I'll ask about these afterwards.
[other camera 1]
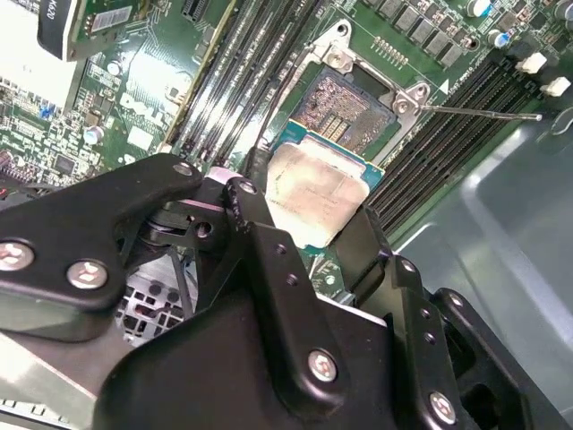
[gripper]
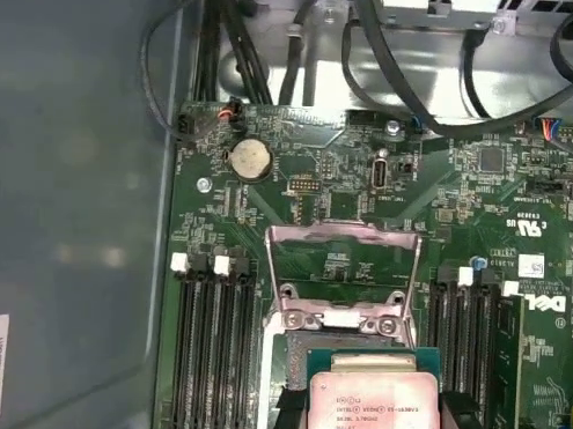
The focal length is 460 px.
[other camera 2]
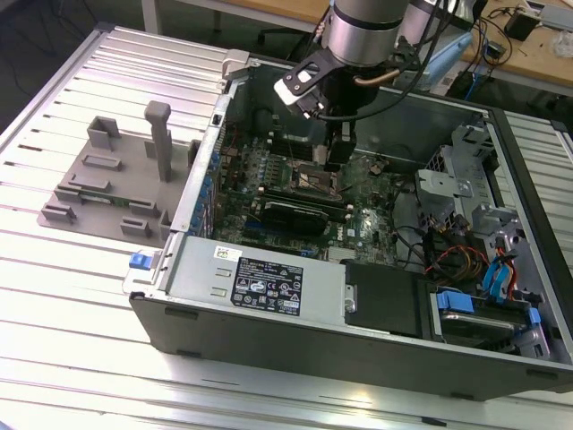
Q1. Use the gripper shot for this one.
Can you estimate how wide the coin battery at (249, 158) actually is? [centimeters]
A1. 2.2

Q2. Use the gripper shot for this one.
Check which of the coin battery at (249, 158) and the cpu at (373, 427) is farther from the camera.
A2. coin battery

